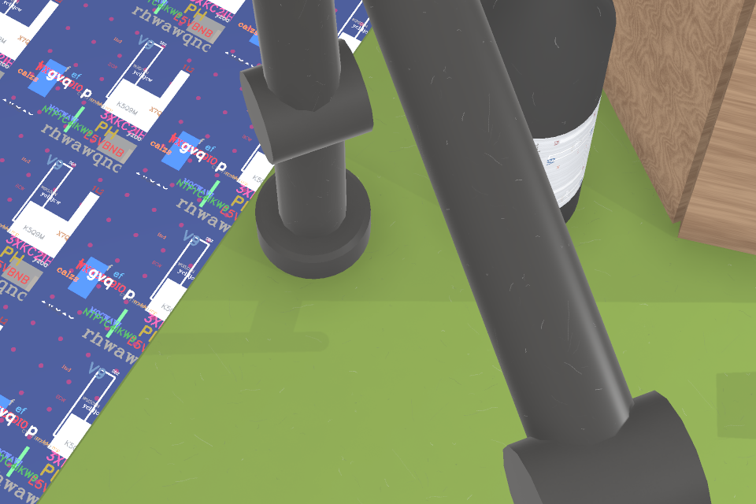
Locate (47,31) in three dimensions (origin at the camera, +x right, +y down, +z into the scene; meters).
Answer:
(-0.373, -0.249, 2.182)

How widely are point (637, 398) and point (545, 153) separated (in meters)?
0.474

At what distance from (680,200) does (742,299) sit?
84 millimetres

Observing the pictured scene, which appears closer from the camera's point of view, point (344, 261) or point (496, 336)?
point (496, 336)

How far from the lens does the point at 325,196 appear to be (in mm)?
1301

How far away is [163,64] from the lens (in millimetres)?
2164

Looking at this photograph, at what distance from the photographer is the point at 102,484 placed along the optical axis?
51.71 inches

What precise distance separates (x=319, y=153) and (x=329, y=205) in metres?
0.080

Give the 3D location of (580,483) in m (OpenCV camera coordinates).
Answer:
(0.082, 0.093, 0.782)

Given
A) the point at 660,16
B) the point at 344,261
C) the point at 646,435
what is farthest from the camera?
the point at 344,261

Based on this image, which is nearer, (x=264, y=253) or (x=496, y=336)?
(x=496, y=336)

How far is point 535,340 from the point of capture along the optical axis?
2.613 feet

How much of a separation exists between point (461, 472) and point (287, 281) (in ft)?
0.615

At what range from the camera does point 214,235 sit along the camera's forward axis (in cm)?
207.4

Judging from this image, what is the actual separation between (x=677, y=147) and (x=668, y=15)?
110 mm

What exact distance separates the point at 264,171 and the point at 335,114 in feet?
2.984

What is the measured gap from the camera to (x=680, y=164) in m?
1.339

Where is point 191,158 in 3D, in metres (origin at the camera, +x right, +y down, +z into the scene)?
(-0.204, -0.102, 2.114)

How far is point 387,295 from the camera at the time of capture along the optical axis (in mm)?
1374

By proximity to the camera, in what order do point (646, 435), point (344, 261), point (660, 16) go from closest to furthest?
point (646, 435) < point (660, 16) < point (344, 261)

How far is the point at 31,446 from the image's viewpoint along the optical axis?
1.972 m

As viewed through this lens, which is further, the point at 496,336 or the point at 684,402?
the point at 684,402

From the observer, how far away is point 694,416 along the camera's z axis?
4.383 ft
